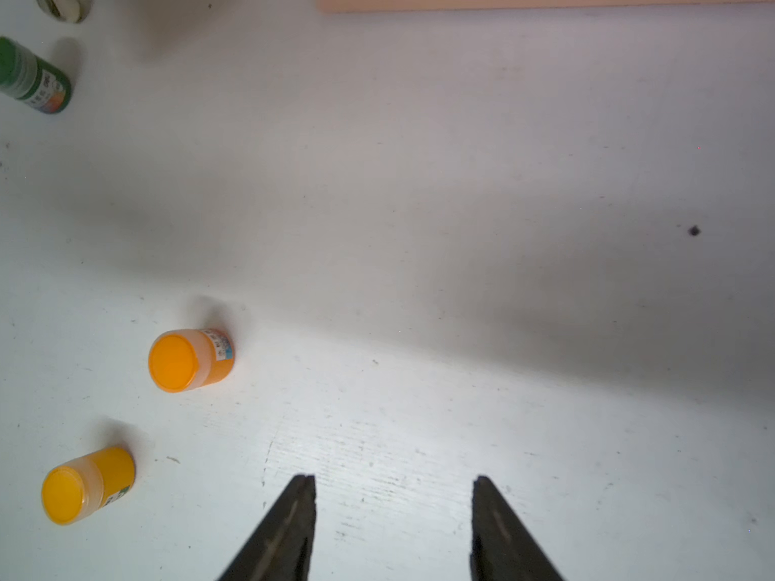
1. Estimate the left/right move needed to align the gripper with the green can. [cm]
left: 25.1
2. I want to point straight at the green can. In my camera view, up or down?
up
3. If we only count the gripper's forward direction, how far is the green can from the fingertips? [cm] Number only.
20.4
